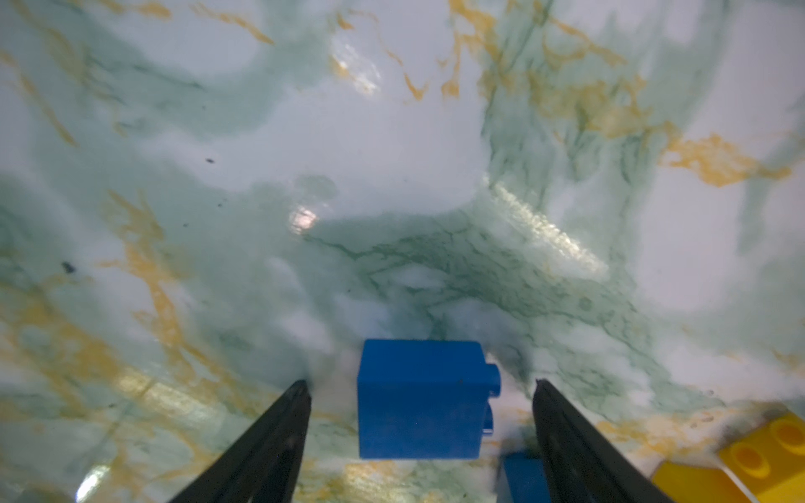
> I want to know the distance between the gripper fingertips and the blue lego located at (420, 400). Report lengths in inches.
0.5
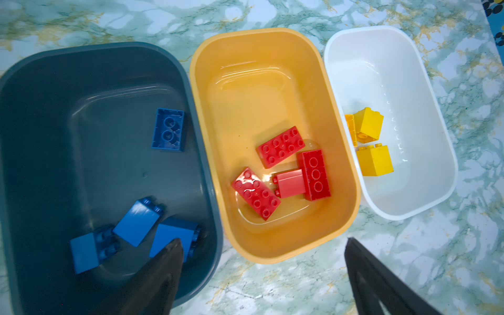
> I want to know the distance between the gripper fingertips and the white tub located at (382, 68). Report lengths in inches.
13.9
